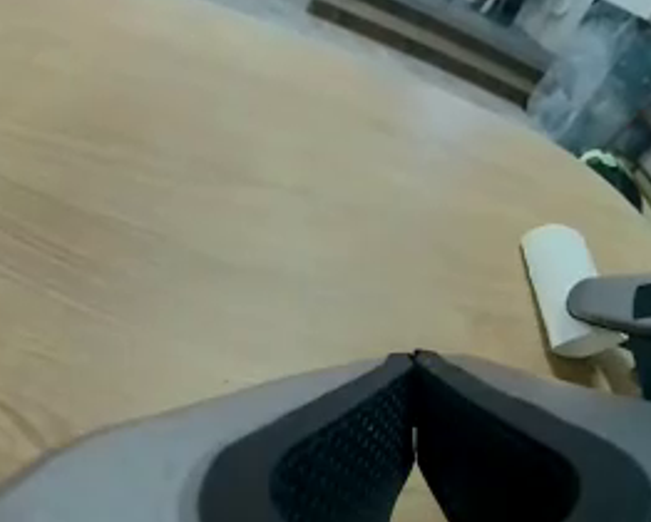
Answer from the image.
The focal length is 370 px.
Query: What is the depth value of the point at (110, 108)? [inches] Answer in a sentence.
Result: In this image, the depth of the point at (110, 108) is roughly 9.0 in.
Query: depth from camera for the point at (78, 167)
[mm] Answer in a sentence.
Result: Seen from the camera, the point at (78, 167) lies at a depth of 196 mm.
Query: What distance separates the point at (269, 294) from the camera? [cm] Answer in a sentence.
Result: The z-distance from the camera to the point at (269, 294) is 19.1 cm.
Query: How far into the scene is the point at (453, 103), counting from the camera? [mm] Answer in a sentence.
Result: The depth of the point at (453, 103) is 409 mm.
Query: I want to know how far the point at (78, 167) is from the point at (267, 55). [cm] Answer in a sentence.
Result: The 3D distance between the point at (78, 167) and the point at (267, 55) comes to 21.9 cm.
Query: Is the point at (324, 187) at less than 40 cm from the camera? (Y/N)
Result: Y
